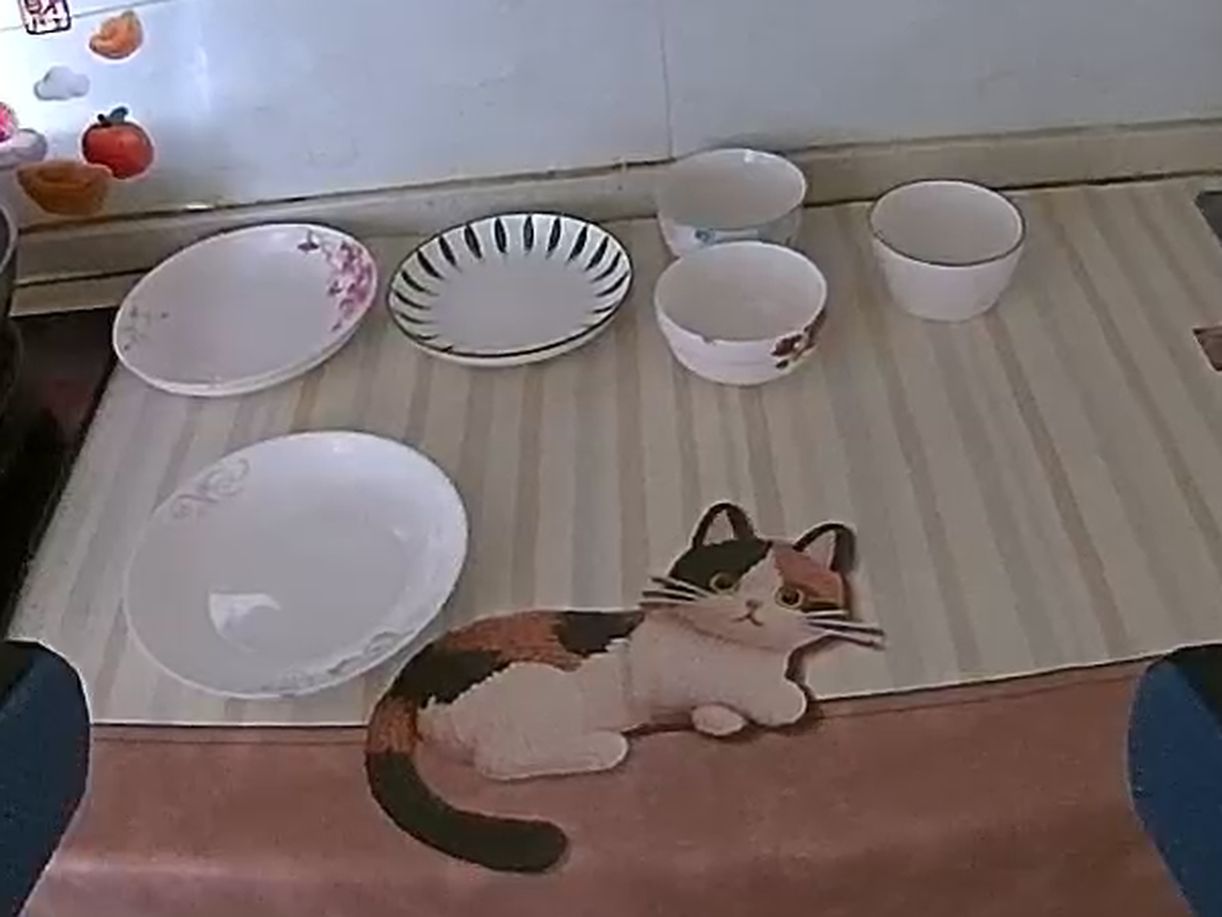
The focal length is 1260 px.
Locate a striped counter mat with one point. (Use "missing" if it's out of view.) (1045, 516)
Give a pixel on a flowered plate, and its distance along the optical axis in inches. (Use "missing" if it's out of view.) (245, 306), 37.1 inches
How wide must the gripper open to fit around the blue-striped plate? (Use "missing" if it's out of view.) 7.3 inches.
